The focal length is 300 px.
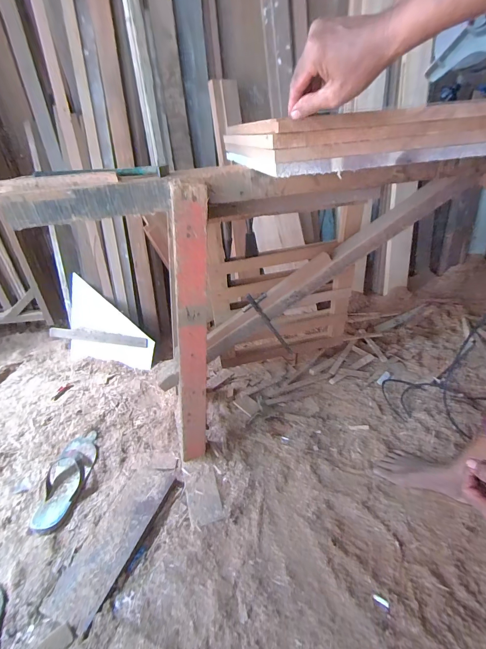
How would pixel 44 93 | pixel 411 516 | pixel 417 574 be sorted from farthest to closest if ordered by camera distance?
pixel 44 93 > pixel 411 516 > pixel 417 574

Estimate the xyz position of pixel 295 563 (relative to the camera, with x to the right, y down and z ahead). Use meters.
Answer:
(0.114, 0.518, 0.661)

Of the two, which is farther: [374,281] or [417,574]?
[374,281]

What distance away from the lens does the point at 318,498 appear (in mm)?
784

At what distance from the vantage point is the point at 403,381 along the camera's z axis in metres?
1.085

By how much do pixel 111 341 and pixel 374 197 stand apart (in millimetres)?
1070

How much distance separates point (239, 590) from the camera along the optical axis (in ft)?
2.079

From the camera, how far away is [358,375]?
3.666 ft

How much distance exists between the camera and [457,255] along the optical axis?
5.227ft

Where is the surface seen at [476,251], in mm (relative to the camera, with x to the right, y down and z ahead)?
(1205, -373, 1568)

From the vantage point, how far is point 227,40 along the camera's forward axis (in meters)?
1.160

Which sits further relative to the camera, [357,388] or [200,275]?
[357,388]

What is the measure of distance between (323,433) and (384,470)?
189mm

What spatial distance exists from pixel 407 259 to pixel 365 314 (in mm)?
427

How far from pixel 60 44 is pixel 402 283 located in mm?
1679

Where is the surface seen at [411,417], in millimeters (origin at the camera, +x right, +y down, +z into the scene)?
(525, 288, 948)

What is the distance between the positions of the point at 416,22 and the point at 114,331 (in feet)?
3.991

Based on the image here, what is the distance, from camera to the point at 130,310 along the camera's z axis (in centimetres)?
126.5

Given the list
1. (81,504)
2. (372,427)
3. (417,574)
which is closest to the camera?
(417,574)

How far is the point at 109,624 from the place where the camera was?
59.0 cm

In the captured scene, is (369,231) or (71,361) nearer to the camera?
(369,231)

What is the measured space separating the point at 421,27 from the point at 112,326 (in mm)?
1216

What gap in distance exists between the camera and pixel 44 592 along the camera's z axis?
2.087 feet
